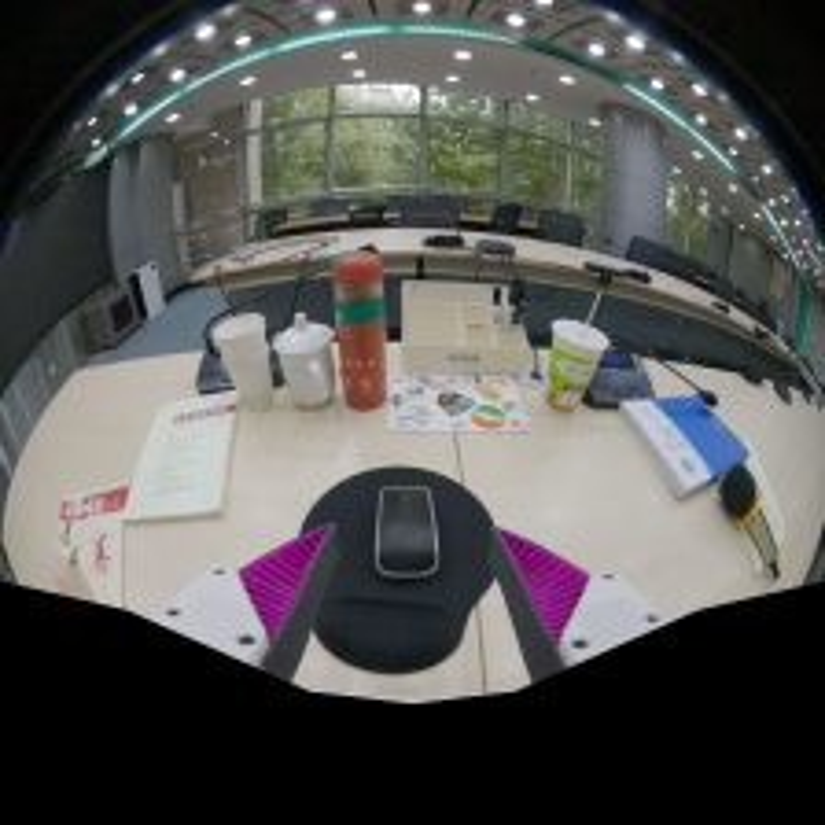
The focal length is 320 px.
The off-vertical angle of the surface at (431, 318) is 59°.
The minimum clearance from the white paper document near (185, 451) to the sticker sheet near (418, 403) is 9.0 inches.
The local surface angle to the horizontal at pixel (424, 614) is 9°.
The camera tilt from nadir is 50°.
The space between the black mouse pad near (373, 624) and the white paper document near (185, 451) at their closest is 4.1 inches.
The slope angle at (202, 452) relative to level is 1°.
